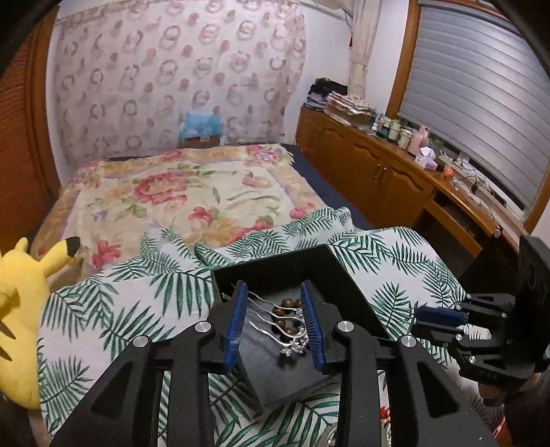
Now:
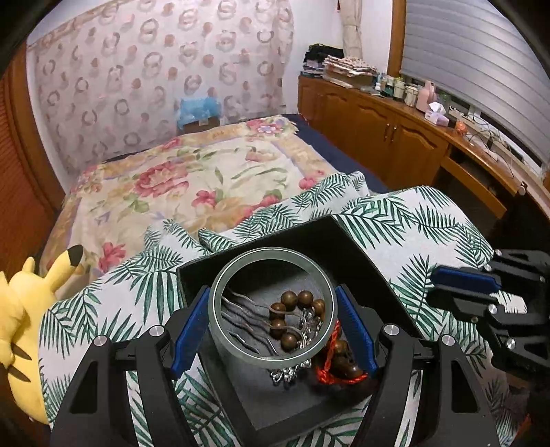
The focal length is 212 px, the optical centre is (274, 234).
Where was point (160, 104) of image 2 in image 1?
[167, 112]
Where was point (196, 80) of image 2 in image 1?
[205, 96]
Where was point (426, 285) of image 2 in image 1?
[394, 306]
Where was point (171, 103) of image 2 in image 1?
[177, 114]
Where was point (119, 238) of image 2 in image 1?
[114, 238]
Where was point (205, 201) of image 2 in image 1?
[201, 217]
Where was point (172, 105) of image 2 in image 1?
[178, 116]
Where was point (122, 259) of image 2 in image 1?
[118, 258]
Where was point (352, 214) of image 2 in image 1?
[339, 245]
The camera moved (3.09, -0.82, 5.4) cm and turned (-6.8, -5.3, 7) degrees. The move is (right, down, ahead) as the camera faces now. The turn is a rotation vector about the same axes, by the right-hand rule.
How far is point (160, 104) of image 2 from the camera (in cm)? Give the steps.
In image 1: (167, 112)
Lens distortion: too large to triangulate
Depth ≈ 130.4 cm
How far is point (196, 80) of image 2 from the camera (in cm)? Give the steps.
In image 1: (205, 96)
Lens distortion: too large to triangulate
Depth ≈ 131.8 cm
